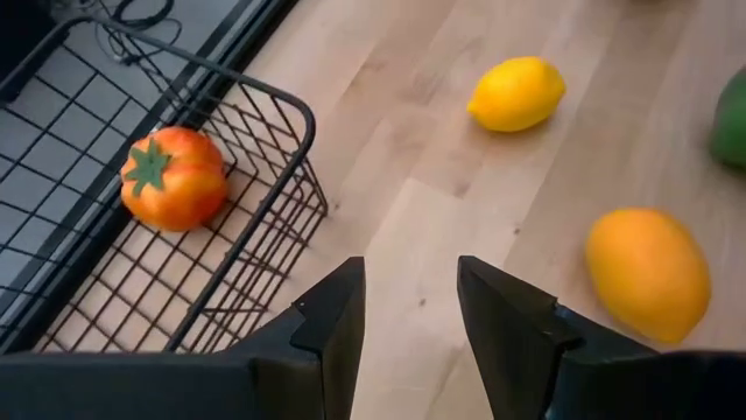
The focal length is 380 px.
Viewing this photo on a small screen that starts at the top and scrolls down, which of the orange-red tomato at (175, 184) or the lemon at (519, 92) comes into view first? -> the lemon
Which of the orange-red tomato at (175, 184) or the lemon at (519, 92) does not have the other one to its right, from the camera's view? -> the lemon
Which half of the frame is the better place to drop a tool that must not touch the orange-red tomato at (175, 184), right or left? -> right
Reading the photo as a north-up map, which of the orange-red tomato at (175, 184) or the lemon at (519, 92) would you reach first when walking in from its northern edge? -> the lemon
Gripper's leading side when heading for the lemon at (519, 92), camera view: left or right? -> right
